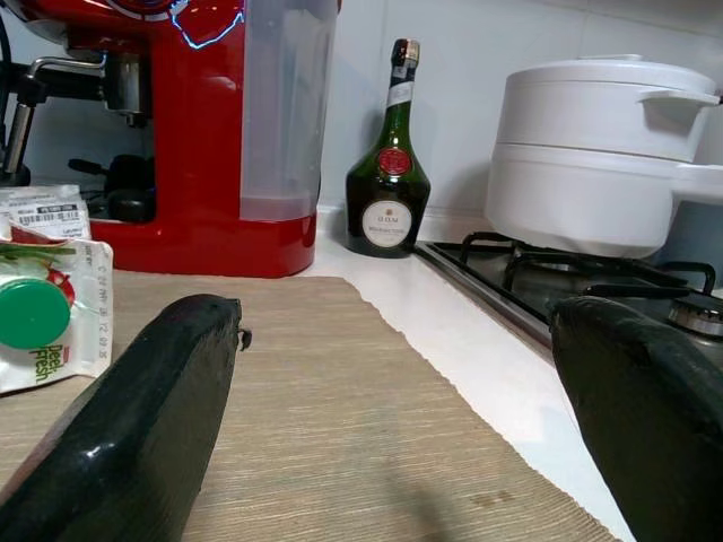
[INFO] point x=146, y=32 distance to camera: 34 centimeters.
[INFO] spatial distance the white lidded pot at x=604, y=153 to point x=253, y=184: 32 centimeters.
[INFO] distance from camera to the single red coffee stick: Not found.
